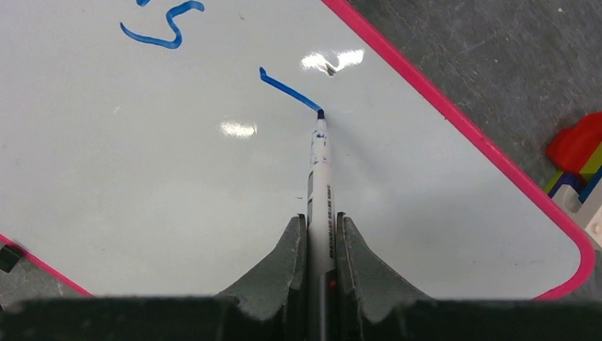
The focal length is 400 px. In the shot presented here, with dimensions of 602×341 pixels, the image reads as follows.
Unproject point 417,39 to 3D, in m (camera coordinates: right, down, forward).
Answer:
(0.111, -0.124, 0.373)

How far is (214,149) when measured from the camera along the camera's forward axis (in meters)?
0.20

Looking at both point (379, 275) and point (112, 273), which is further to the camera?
point (112, 273)

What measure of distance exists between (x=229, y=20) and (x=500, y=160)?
0.423 ft

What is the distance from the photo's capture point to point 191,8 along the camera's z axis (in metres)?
0.17

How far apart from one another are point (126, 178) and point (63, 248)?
9.4cm

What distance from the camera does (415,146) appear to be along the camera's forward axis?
173 mm

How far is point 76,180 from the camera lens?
0.24 m

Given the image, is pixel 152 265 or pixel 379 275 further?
pixel 152 265

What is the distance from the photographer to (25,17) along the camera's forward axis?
19.7cm

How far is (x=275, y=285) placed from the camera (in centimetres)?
8.4

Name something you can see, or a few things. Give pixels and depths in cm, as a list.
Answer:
- marker (319, 179): 15.1 cm
- fresh short stroke (290, 91): 17.8 cm

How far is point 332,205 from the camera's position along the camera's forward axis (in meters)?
0.14

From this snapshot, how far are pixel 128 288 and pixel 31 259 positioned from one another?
3.04 inches

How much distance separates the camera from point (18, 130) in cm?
23.6

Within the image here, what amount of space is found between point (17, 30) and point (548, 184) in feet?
1.47

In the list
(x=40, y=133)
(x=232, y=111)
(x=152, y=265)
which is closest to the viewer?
(x=232, y=111)

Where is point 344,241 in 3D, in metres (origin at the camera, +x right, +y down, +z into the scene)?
(0.013, 0.021, 0.114)
